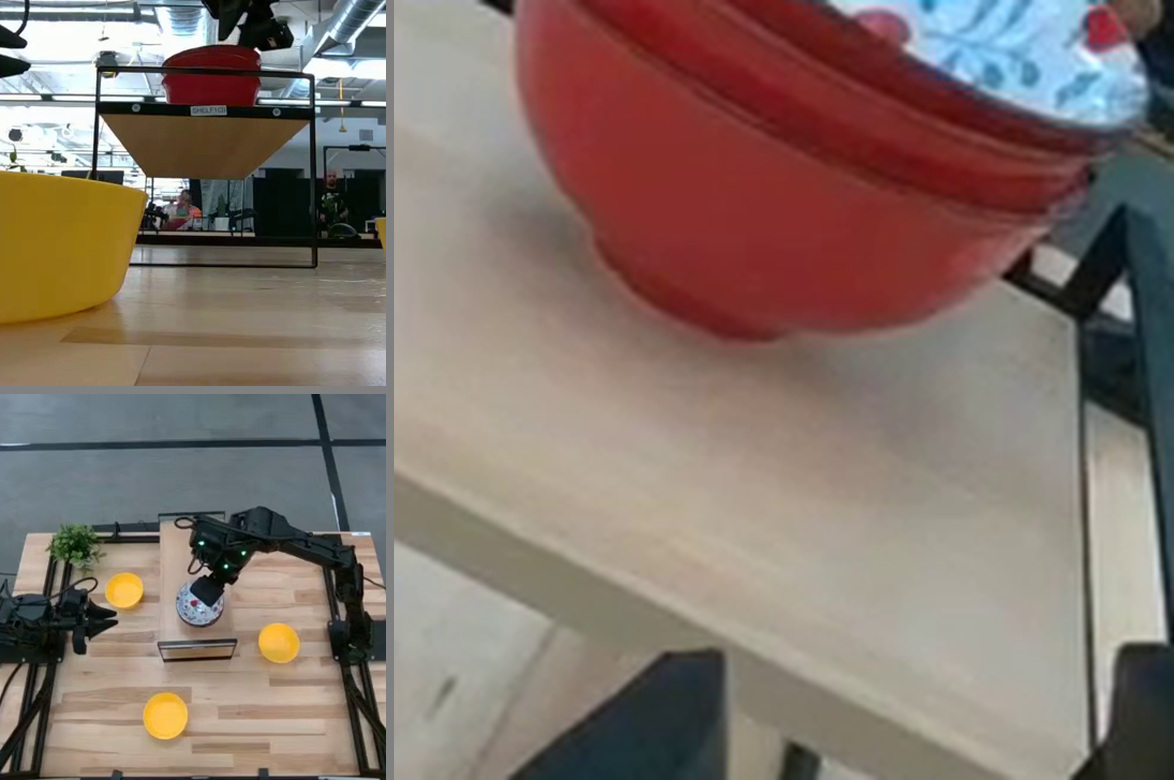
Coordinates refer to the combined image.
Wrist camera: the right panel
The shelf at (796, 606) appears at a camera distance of 9 inches.
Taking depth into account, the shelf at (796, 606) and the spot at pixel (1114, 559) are 3 inches apart.
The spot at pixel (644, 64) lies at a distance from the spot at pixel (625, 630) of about 3 inches.
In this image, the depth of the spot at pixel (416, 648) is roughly 16 inches.
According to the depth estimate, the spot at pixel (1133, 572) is 12 inches from the camera.
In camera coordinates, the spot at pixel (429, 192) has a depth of 12 inches.
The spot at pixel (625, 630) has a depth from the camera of 9 inches.
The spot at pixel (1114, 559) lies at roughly 12 inches from the camera.
